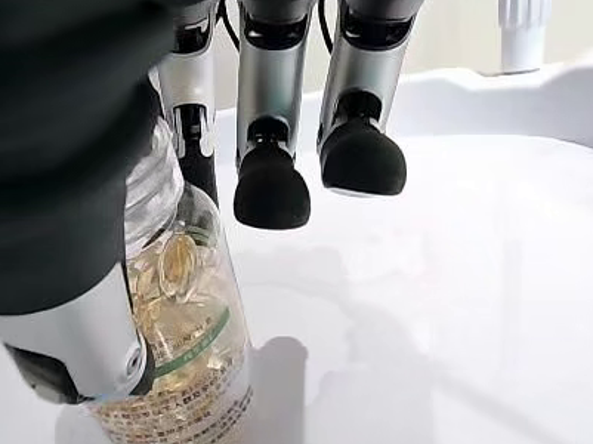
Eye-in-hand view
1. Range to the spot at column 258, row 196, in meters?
Roughly 0.120 meters.
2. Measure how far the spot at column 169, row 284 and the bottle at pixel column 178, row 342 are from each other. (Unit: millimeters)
About 15 millimeters.
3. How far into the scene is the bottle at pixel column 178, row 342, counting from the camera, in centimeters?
Depth: 10.9 centimeters.
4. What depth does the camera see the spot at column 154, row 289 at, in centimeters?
It's roughly 10.4 centimeters from the lens.
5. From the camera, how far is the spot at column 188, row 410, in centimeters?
It's about 11.8 centimeters away.
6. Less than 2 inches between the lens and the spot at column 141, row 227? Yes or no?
no
